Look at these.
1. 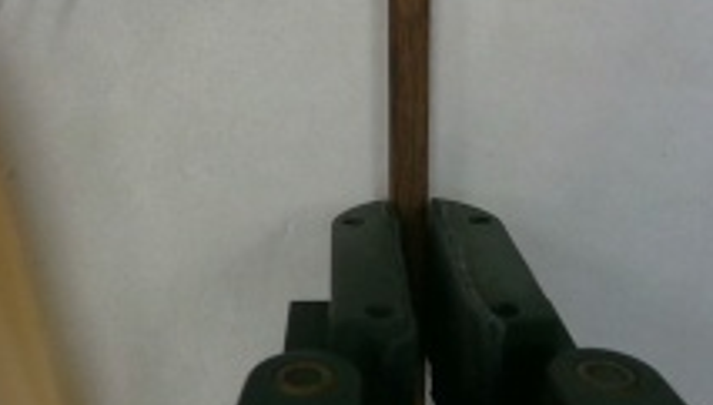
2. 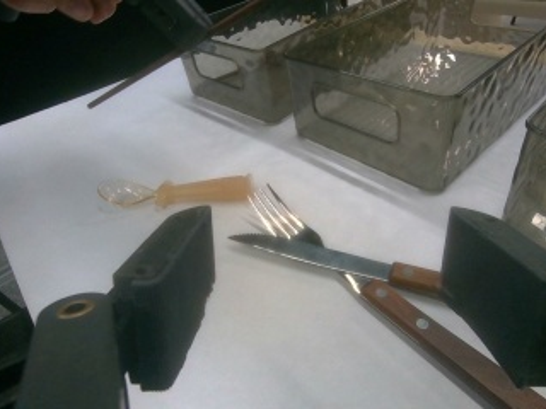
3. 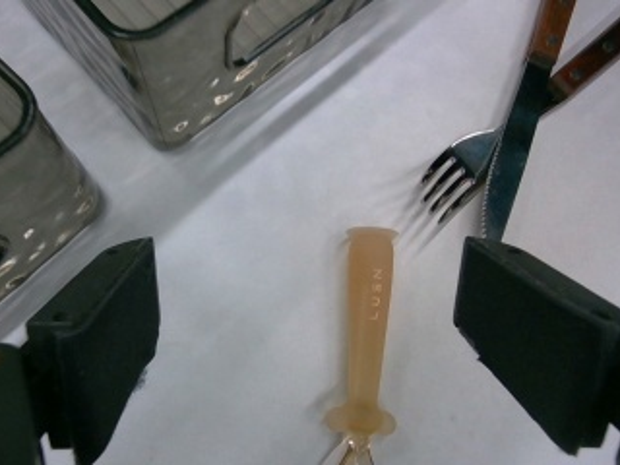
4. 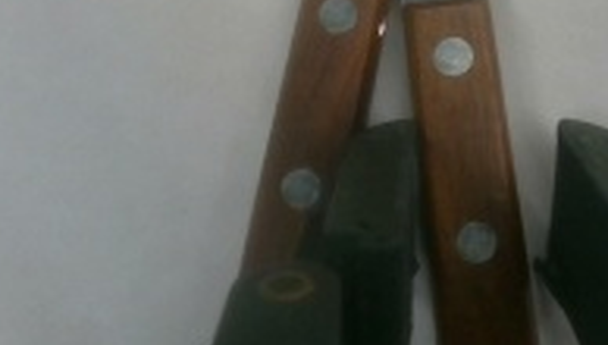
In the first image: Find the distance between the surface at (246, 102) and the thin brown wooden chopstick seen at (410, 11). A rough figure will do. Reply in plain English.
The direct distance between the surface at (246, 102) and the thin brown wooden chopstick seen at (410, 11) works out to 1 in.
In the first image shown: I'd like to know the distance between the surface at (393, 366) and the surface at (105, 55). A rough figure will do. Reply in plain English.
The segment joining the surface at (393, 366) and the surface at (105, 55) has a length of 3 in.
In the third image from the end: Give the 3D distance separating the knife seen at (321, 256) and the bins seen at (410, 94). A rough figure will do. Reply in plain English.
The knife seen at (321, 256) and the bins seen at (410, 94) sit about 5 in from each other.
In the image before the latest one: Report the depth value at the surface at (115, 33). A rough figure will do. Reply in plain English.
The range from the camera to the surface at (115, 33) is 4 in.
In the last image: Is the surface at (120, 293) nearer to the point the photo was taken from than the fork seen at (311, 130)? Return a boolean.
False
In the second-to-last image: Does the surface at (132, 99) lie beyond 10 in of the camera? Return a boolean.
False
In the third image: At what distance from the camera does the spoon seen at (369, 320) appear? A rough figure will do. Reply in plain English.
Looking through the camera, the spoon seen at (369, 320) is about 6 in away.
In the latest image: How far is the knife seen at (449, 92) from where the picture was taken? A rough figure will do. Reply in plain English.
The z-distance from the camera to the knife seen at (449, 92) is 3 in.
